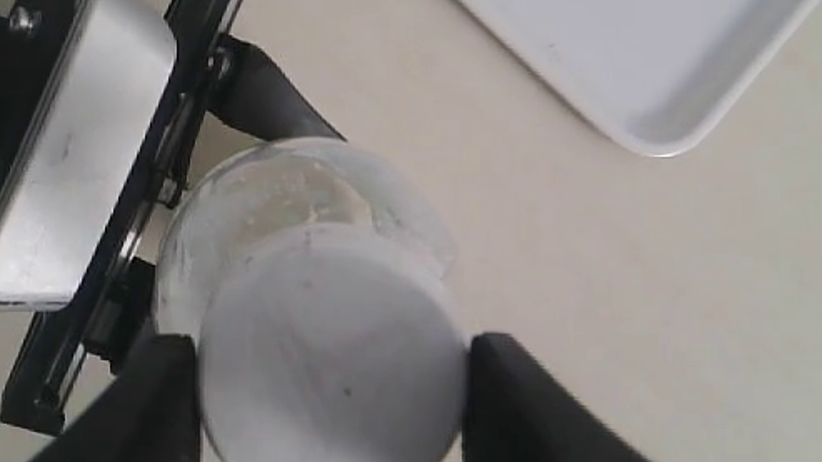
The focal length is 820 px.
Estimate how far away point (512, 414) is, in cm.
9.3
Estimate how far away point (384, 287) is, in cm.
12.0
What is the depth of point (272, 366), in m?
0.119
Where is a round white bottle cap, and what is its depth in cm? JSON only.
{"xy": [335, 346], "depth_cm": 11.9}
